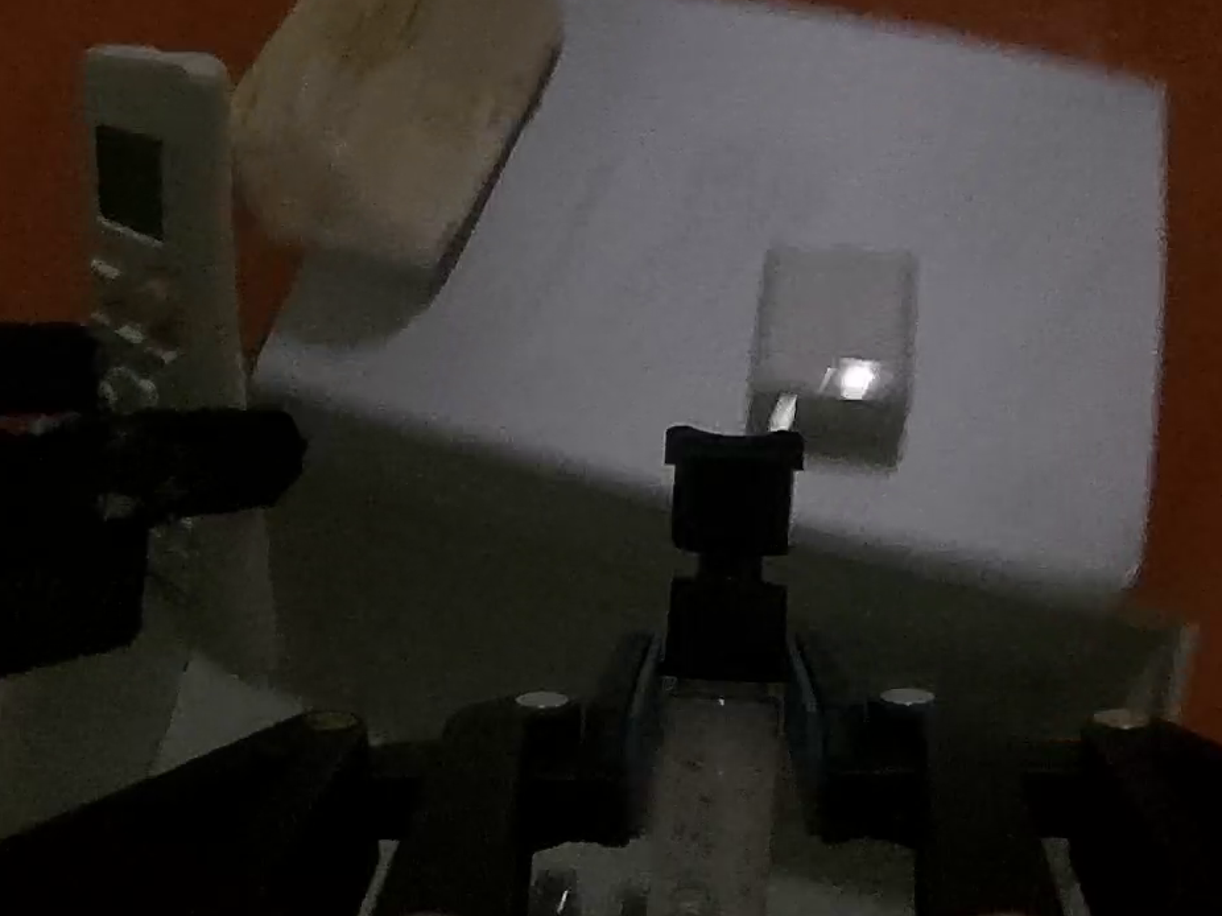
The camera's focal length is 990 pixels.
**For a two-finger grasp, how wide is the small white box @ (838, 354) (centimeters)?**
5.9 cm

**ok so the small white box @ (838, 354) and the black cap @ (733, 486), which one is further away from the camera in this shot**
The small white box

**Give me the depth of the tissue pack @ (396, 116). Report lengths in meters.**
0.353 m

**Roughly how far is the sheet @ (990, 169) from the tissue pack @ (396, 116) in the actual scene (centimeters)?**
24.7 cm

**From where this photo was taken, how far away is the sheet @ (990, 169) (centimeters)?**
40.4 cm

